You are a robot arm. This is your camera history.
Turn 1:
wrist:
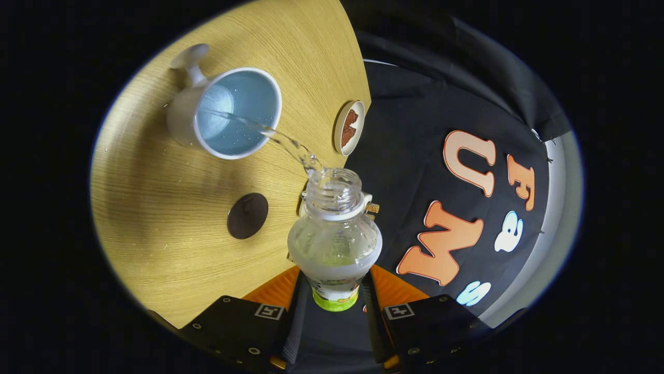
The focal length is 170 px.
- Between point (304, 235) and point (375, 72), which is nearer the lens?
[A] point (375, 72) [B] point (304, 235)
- [B] point (304, 235)
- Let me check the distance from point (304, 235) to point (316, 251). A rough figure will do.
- 12 mm
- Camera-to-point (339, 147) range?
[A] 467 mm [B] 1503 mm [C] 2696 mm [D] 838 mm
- [A] 467 mm
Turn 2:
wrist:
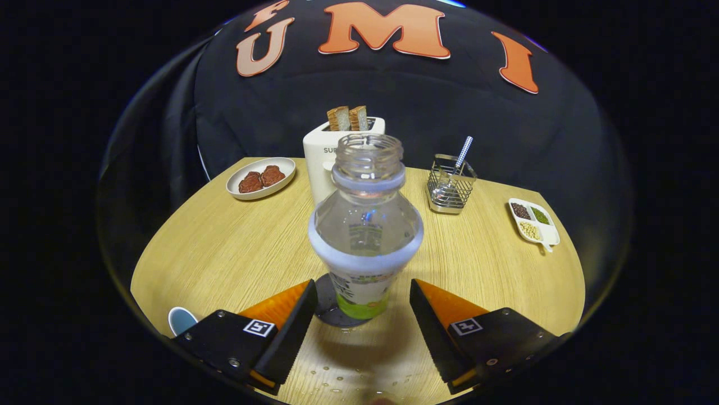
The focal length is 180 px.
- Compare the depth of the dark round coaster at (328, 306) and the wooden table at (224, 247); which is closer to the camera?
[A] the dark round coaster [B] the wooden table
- [A] the dark round coaster
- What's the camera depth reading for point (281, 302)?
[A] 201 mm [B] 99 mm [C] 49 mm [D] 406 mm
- [B] 99 mm
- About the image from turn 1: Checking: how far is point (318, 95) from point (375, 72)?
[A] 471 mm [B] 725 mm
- [B] 725 mm
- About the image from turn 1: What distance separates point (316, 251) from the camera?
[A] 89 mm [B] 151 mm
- [A] 89 mm
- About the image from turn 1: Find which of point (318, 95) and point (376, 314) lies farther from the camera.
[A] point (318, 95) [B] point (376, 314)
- [A] point (318, 95)
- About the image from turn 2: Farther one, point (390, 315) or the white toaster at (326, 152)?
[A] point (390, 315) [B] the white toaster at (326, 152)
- [B] the white toaster at (326, 152)
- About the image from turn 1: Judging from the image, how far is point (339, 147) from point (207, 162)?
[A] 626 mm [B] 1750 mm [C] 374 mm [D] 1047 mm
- [C] 374 mm
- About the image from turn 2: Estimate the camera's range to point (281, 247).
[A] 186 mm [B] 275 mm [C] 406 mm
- [B] 275 mm
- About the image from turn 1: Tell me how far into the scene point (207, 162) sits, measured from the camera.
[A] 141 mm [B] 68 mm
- [A] 141 mm
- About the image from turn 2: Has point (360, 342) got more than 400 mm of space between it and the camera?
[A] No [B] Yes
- [A] No
